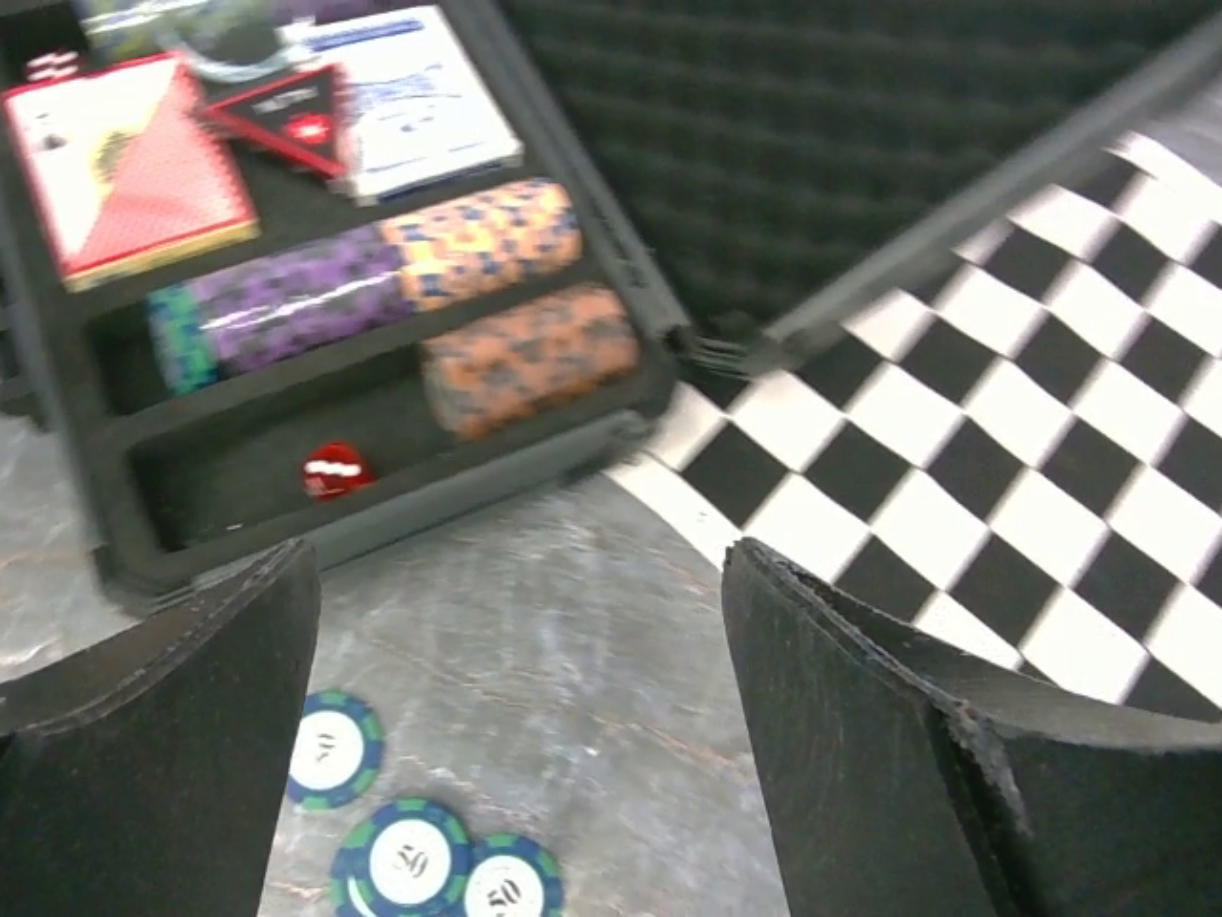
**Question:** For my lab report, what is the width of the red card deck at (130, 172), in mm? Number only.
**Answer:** 65

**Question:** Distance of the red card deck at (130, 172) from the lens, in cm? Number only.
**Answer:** 29.9

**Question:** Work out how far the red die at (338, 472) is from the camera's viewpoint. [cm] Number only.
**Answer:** 27.7

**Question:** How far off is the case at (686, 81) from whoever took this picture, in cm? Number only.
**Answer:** 33.3

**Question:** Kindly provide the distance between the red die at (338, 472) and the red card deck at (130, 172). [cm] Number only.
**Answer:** 13.8

